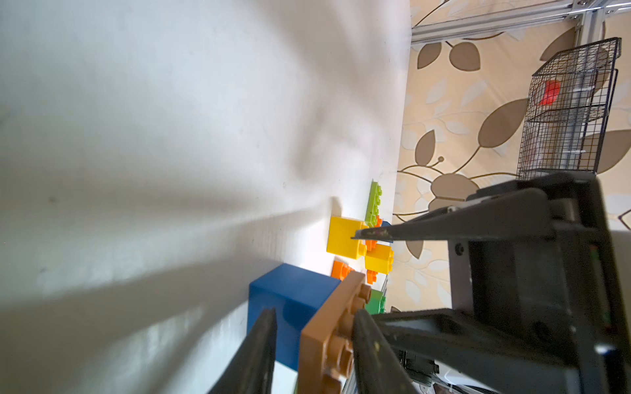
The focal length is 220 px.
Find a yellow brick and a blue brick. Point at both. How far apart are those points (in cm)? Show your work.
Yellow brick: at (345, 247), depth ≈ 19.6 cm
Blue brick: at (292, 289), depth ≈ 10.9 cm
Difference across the image ≈ 3.8 cm
Depth difference = 19.6 − 10.9 = 8.7 cm
Distance = √(difference across the image² + depth difference²) = √(3.8² + 8.7²) = 9.5 cm
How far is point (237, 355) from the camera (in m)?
0.068
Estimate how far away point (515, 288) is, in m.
0.120
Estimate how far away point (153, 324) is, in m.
0.069
